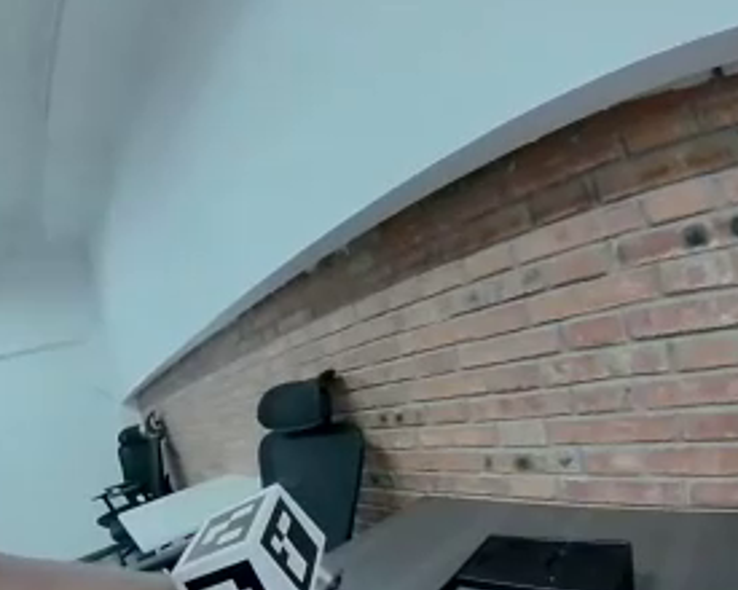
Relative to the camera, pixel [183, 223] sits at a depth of 1664 mm.
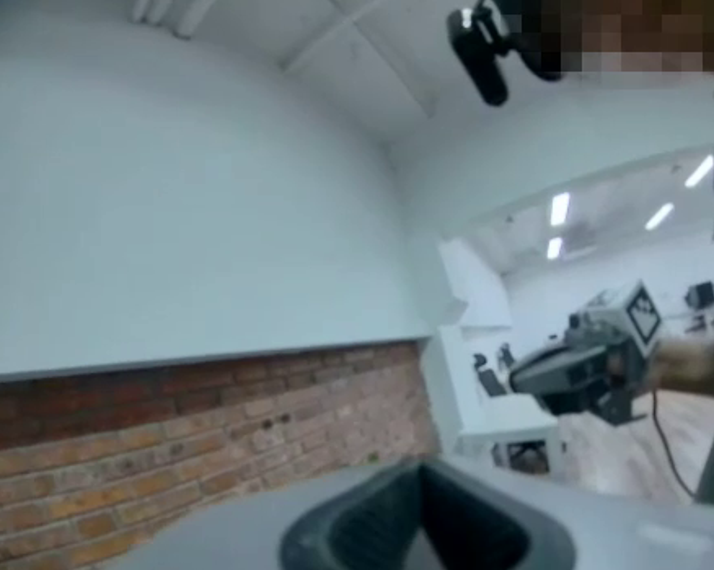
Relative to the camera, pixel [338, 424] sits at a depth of 904 mm.
